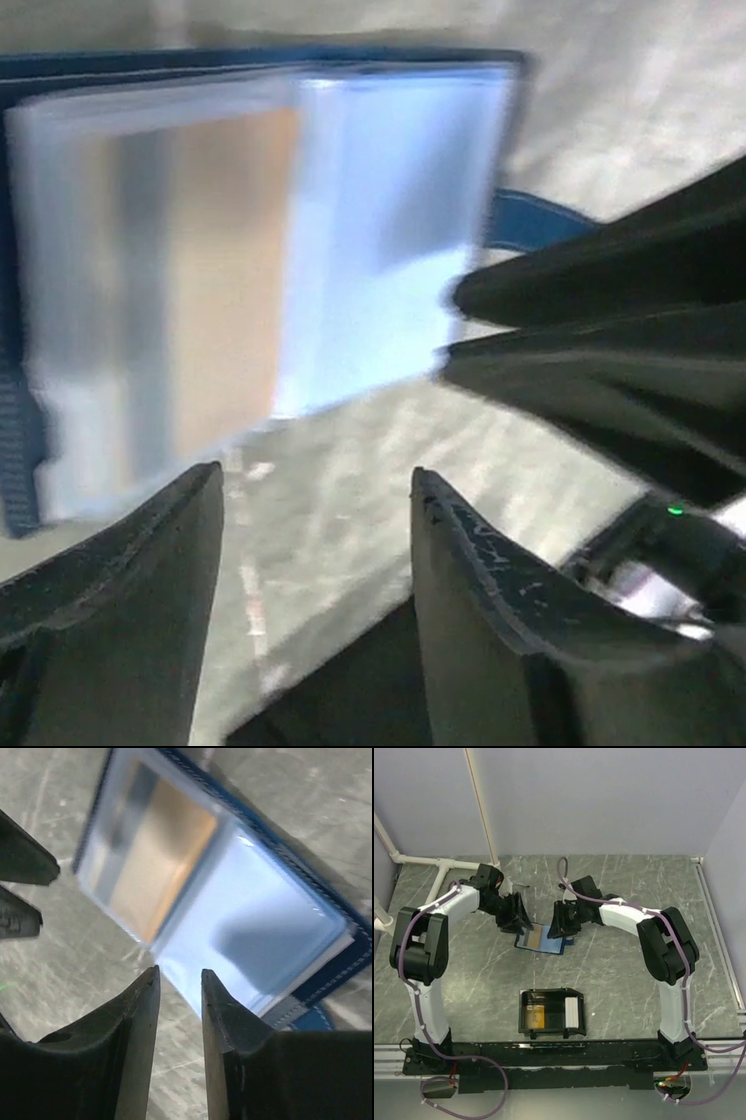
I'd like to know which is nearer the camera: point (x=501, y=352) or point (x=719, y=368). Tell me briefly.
Point (x=719, y=368) is nearer.
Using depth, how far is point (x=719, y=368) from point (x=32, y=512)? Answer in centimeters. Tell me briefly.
Looks like 16.1 cm.
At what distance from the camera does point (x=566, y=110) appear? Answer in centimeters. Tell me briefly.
Point (x=566, y=110) sits about 25.4 cm away.
